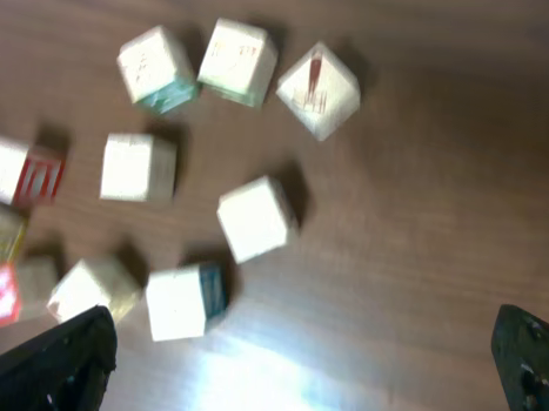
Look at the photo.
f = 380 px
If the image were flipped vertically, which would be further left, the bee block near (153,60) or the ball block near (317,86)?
the bee block
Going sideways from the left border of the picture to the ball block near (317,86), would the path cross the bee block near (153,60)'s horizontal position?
yes
